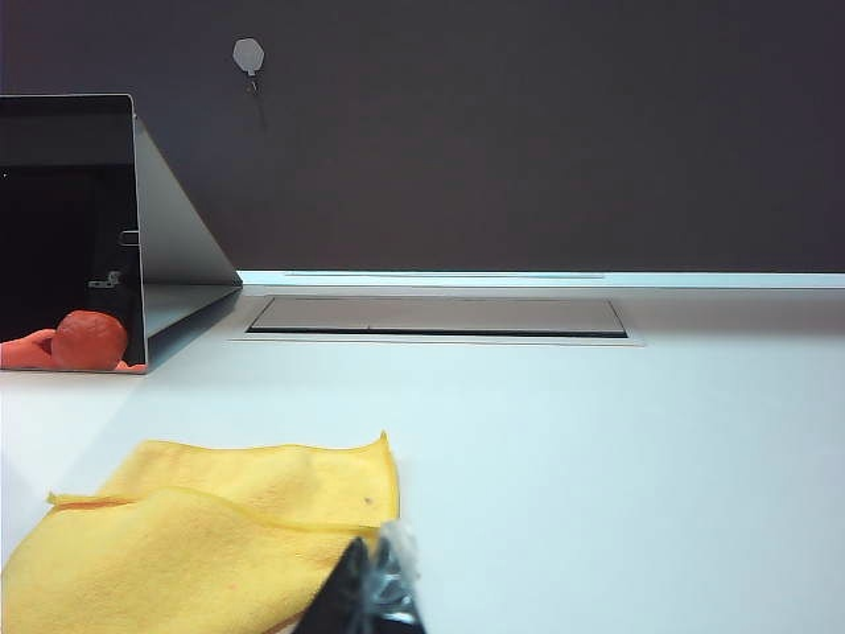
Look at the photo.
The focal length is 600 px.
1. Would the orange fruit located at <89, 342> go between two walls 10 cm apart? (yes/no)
Yes.
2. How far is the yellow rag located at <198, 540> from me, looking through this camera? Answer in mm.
303 mm or so.
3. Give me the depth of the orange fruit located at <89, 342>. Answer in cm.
Maybe 51.7 cm.
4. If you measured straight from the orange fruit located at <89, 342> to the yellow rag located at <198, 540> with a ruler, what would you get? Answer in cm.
Looks like 29.1 cm.
